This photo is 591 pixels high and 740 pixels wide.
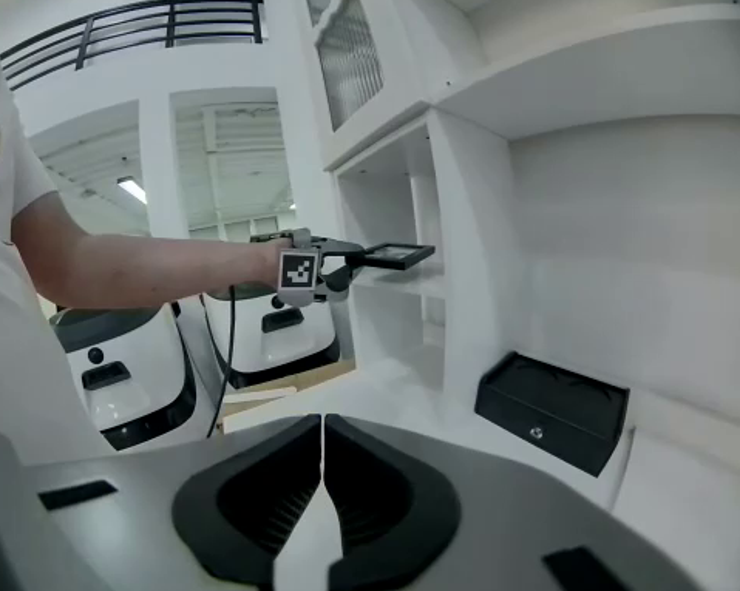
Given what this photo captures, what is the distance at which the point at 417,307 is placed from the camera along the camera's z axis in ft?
2.196

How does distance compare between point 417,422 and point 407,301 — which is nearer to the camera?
point 417,422

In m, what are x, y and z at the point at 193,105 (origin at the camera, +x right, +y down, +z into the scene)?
(-1.261, -1.502, 1.195)

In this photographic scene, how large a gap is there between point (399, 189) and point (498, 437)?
22.49 inches

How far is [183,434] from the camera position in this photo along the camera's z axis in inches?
23.25

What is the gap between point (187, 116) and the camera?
54.39 inches

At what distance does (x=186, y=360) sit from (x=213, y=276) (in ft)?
2.445

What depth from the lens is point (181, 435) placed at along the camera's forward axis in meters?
0.584

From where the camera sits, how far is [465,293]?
0.334 m

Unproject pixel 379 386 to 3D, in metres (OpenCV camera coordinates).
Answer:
(0.025, 0.209, 0.521)

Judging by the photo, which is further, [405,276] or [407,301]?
[407,301]

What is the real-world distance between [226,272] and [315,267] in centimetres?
11.6

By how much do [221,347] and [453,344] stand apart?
0.838 metres

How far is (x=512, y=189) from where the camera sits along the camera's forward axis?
15.22 inches

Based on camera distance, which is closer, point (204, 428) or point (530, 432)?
point (530, 432)

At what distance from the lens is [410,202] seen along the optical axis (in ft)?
1.975

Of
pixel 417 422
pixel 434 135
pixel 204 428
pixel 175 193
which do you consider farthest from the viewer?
pixel 175 193

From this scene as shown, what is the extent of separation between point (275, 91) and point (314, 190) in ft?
3.389

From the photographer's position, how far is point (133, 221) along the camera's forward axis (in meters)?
2.780

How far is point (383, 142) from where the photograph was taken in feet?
1.141

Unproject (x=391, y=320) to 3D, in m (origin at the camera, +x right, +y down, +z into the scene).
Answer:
(0.058, 0.065, 0.619)

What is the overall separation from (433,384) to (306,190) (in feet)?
4.121

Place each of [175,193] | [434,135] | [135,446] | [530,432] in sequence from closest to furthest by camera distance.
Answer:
[434,135], [530,432], [135,446], [175,193]
